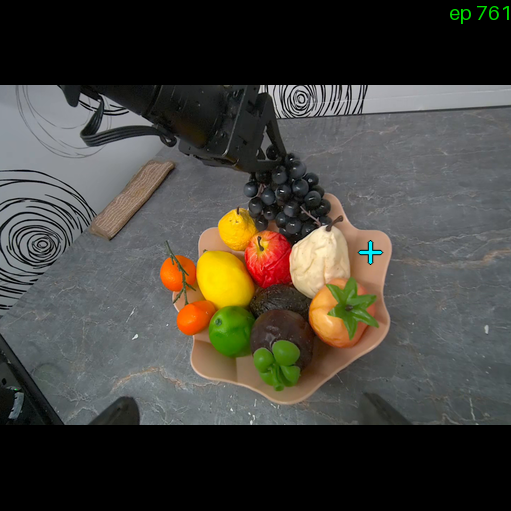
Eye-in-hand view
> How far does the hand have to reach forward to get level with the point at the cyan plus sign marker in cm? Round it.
18
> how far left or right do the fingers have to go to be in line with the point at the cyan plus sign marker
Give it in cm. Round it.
14 right
